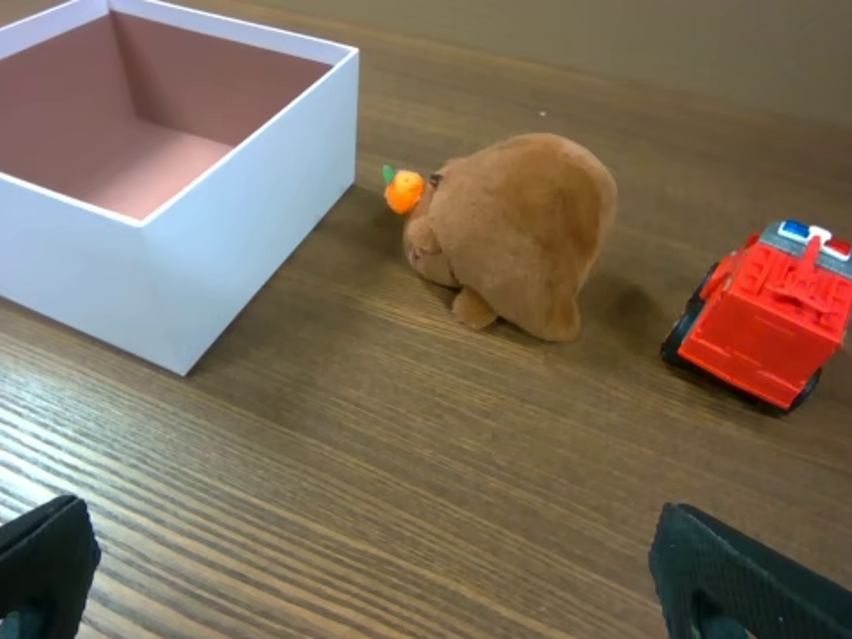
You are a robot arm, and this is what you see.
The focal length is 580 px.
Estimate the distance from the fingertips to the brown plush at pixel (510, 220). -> Approx. 20.1 centimeters.
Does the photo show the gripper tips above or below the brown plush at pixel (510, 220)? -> Below.
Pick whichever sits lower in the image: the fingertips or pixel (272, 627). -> Pixel (272, 627).
